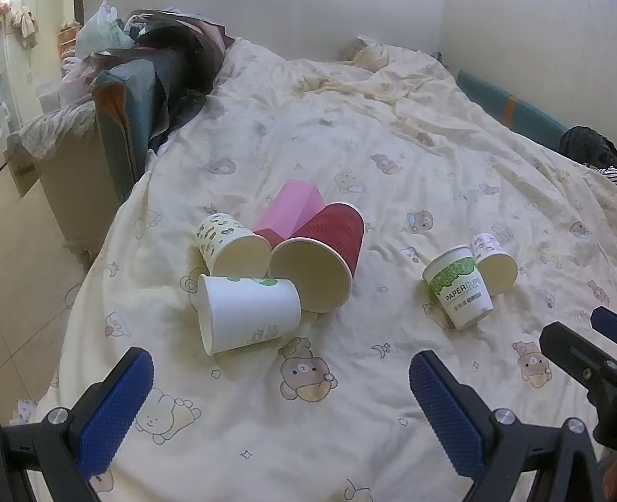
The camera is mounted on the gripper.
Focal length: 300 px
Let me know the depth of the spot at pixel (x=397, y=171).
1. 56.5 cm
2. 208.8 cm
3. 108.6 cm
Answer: 1.
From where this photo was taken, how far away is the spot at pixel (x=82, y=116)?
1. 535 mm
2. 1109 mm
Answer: 1.
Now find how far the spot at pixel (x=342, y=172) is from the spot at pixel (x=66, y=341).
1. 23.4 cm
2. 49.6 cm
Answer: 2.
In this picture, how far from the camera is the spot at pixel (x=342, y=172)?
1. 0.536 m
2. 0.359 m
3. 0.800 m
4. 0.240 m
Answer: 1.
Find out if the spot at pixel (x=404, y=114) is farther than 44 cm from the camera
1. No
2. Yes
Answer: 2.
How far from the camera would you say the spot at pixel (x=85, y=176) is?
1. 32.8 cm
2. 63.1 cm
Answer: 2.
